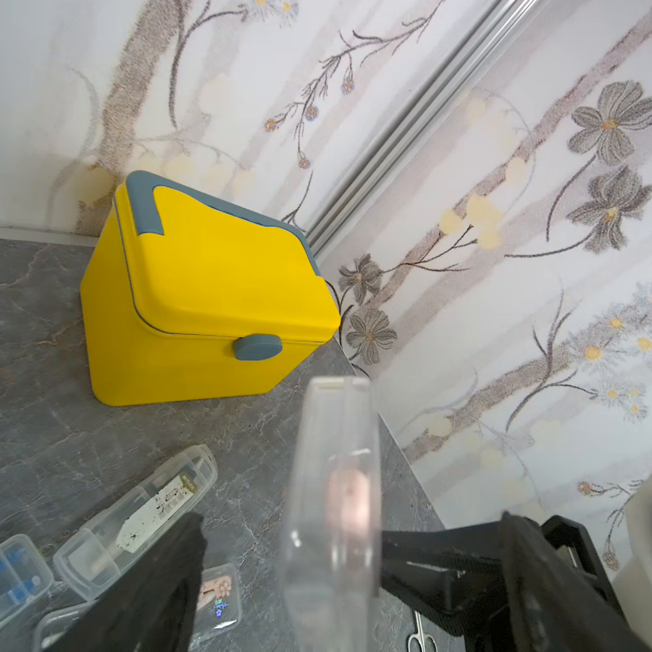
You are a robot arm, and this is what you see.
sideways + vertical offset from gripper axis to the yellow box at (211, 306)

11cm left, then 3cm down.

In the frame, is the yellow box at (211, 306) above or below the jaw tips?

Above.

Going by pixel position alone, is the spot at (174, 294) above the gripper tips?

Yes.

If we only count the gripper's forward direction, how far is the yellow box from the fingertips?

20cm.

